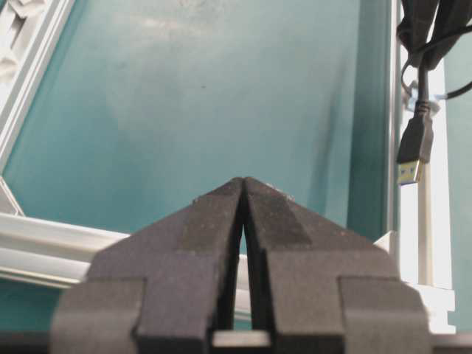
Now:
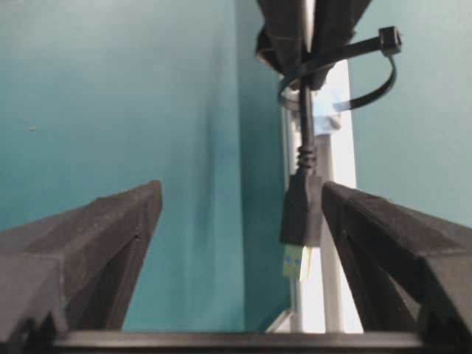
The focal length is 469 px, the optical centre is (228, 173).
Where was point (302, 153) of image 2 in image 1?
[420, 102]
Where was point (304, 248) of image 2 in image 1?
[418, 161]
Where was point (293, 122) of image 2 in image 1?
[403, 104]
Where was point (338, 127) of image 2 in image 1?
[437, 108]
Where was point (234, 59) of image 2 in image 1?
[353, 69]
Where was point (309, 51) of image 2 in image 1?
[429, 43]
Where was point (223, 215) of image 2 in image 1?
[336, 169]
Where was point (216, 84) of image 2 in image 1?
[339, 82]
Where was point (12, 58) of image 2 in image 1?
[193, 40]
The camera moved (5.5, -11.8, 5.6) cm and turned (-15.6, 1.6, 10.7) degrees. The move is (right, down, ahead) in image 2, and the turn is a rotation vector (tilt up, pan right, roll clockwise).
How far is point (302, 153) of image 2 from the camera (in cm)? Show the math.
Match in image 1: (420, 102)
Lens distortion: small
Corrected for the turn = (420, 102) rotated by (15.6, -1.6, -10.7) degrees = (392, -73)
Disparity in y = -73 - 153 = -226 px
Pixels from centre = -73 - 173 = -246 px
Depth = (focal length * move down - pixels from centre * move ahead) / disparity = (469 * (-11.8) - (-246) * 5.6) / (-226) = (-5534.2 - (-1377.6)) / (-226) = -4156.6 / (-226) = 18.4 cm
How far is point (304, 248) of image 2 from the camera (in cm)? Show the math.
Match in image 1: (418, 161)
Lens distortion: small
Corrected for the turn = (418, 161) rotated by (15.6, -1.6, -10.7) degrees = (395, -6)
Disparity in y = -6 - 248 = -254 px
Pixels from centre = -6 - 173 = -179 px
Depth = (focal length * move down - pixels from centre * move ahead) / disparity = (469 * (-11.8) - (-179) * 5.6) / (-254) = (-5534.2 - (-1002.4)) / (-254) = -4531.8 / (-254) = 17.8 cm
